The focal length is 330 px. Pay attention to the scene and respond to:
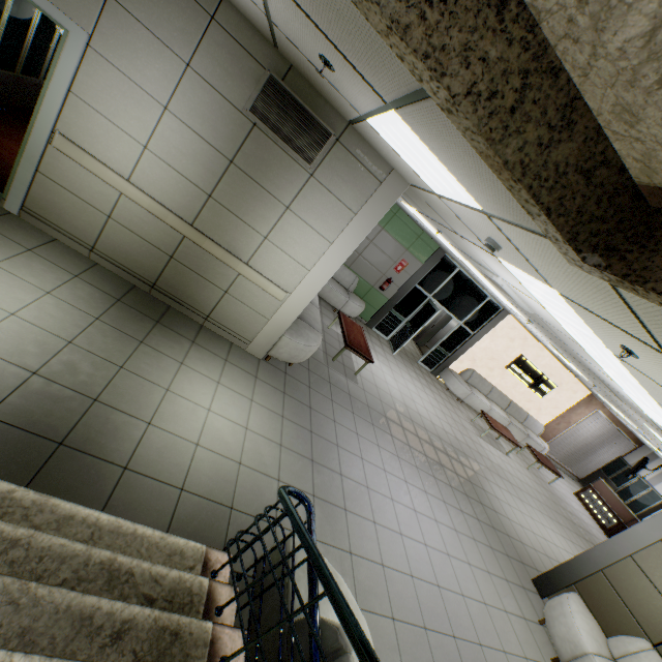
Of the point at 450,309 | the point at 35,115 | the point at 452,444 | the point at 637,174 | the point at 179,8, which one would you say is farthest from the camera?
the point at 450,309

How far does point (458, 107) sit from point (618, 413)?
13.4 m

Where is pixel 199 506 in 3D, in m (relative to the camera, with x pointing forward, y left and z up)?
(2.91, 1.16, -1.54)

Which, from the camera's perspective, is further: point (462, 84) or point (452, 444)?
point (452, 444)

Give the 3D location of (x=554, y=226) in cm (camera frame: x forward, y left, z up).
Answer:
(134, -91, 43)

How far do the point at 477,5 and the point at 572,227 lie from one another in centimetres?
86

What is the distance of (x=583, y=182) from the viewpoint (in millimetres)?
1269

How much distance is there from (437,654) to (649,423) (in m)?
5.48

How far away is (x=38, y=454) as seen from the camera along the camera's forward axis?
240cm

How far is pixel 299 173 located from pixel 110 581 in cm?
406

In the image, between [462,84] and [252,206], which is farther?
[252,206]

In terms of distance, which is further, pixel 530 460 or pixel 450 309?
pixel 530 460

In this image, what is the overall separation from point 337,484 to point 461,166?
3872 mm

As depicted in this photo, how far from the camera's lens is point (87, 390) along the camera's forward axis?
9.82 ft

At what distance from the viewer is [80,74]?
341cm

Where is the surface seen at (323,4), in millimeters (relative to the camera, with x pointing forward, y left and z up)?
(1528, 36, 1507)

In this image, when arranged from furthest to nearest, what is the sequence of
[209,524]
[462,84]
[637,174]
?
[209,524], [637,174], [462,84]

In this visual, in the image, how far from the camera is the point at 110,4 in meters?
3.17

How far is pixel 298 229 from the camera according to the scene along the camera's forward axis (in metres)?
4.34

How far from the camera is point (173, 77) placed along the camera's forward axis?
137 inches

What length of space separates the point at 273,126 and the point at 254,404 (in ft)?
11.0

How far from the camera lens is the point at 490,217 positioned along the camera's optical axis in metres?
2.41

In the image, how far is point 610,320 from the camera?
223 centimetres
